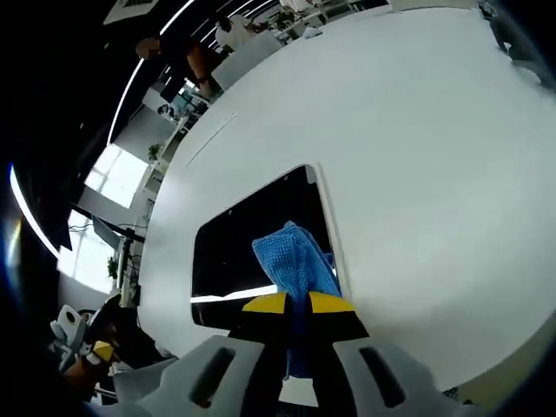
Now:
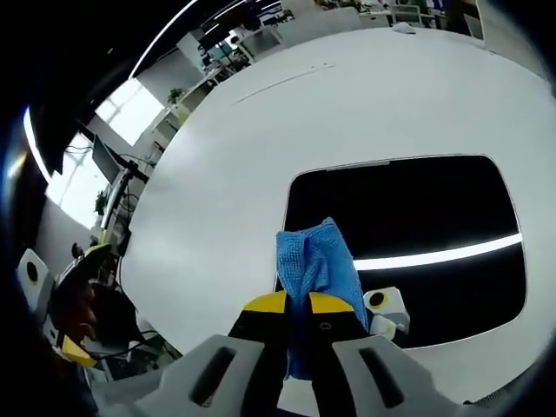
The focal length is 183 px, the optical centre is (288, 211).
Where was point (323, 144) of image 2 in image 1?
[209, 202]
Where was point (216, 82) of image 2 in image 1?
[187, 130]
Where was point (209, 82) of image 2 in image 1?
[182, 130]
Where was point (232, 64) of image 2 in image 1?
[197, 109]
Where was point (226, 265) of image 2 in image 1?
[178, 290]
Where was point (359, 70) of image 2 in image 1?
[247, 113]
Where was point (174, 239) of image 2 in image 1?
[160, 282]
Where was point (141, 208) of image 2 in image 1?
[144, 263]
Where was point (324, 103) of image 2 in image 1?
[217, 163]
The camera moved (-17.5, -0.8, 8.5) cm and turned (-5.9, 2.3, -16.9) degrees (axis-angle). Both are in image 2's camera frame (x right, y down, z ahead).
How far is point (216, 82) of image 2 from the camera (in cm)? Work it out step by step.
Match in image 1: (187, 130)
Lens distortion: too large to triangulate
Estimated depth ≈ 287.1 cm
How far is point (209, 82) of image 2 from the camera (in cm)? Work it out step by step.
Match in image 1: (182, 130)
Lens distortion: too large to triangulate
Estimated depth ≈ 295.7 cm
